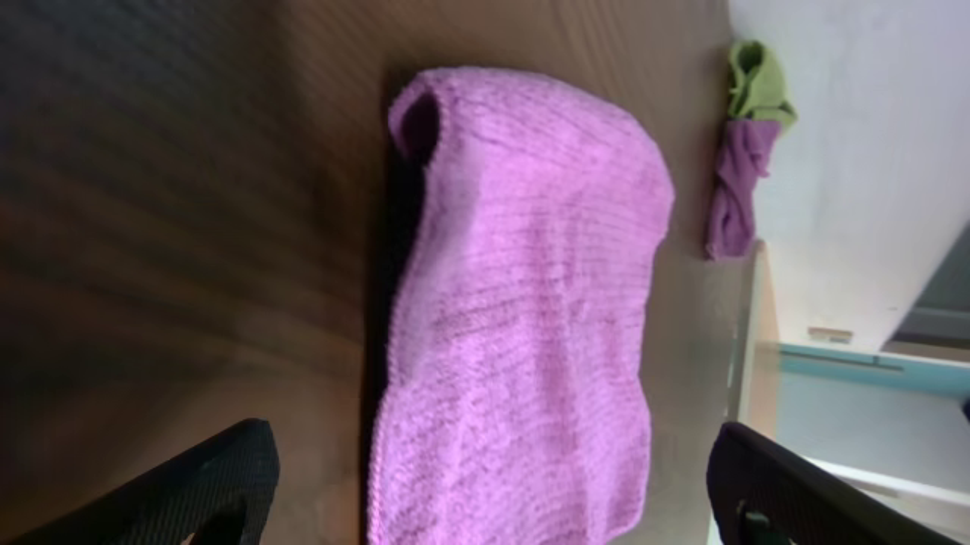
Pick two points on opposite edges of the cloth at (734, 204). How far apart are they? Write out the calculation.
True size ~ 17.2 cm
Endpoints: (722, 258), (754, 121)
Size in the image = sqrt((754 - 722)**2 + (258 - 121)**2) = 141 px
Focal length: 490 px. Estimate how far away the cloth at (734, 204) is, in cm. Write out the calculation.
Distance from the camera = focal length * true size / size in the image = 490 * 17.2 / 141 = 59.8 cm
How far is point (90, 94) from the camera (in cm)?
9.0
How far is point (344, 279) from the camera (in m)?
0.143
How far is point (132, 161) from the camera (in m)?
0.097
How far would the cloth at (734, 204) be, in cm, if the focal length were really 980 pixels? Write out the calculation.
Distance from the camera = focal length * true size / size in the image = 980 * 17.2 / 141 = 119.5 cm
